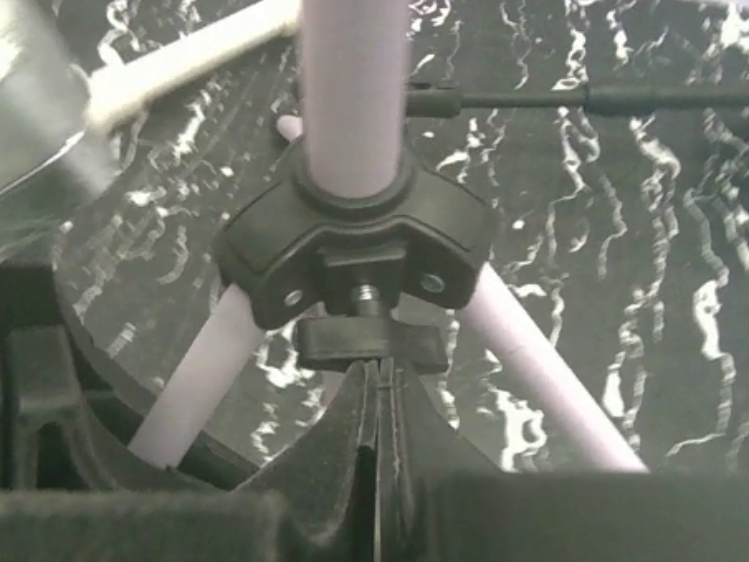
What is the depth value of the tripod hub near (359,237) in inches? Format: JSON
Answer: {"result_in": 5.8}
